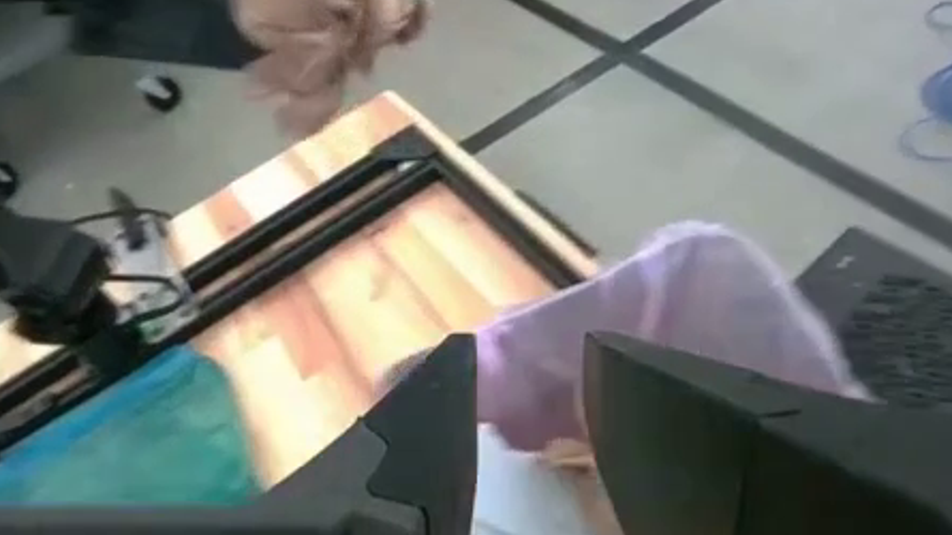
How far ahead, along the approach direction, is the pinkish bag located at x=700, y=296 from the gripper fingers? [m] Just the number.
0.209
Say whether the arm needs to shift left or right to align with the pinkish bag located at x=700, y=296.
right
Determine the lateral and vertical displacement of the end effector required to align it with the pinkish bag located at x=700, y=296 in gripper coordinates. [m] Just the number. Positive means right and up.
0.104, -0.088
